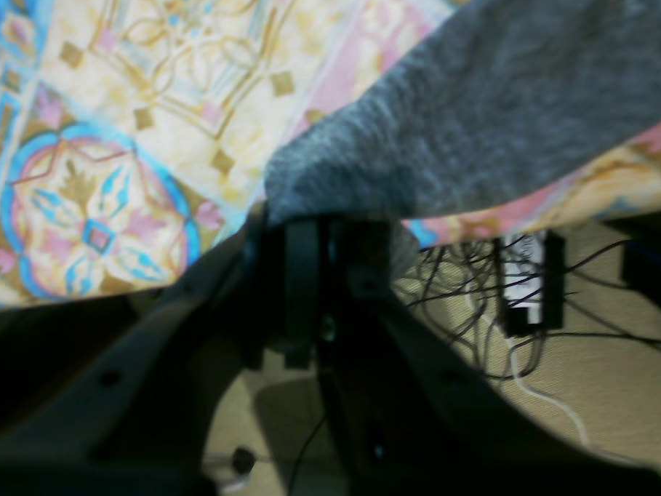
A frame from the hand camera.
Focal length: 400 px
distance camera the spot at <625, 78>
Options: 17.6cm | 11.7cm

11.7cm

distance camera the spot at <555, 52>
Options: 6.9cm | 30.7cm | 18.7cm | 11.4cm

11.4cm

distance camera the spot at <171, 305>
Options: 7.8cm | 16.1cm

7.8cm

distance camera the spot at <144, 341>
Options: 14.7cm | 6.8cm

6.8cm

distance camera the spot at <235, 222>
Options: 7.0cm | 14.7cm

14.7cm

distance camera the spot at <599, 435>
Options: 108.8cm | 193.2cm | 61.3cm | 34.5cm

108.8cm

